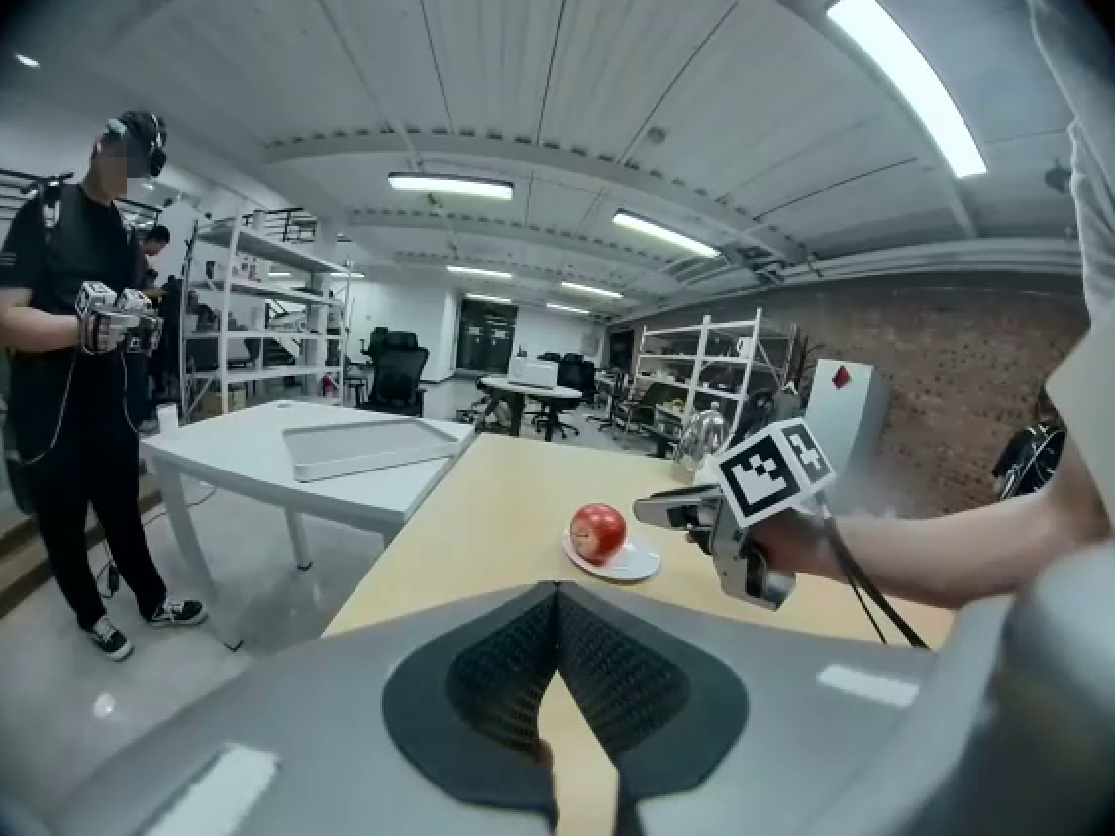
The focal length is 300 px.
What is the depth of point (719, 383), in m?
3.676
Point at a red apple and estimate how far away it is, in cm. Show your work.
Pixel: (597, 529)
Edges: (576, 551), (617, 510)
Size in the image = sqrt((617 - 576)**2 + (551 - 510)**2) = 58 px
Actual size ~ 7.8 cm
Depth = focal length * actual size / size in the image = 300 * 7.8 / 58 = 40.3 cm
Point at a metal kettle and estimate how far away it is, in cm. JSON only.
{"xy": [702, 436], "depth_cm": 77.5}
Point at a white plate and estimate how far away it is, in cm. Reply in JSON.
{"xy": [632, 563], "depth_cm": 40.6}
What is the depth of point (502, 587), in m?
0.341
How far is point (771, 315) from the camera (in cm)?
313.5
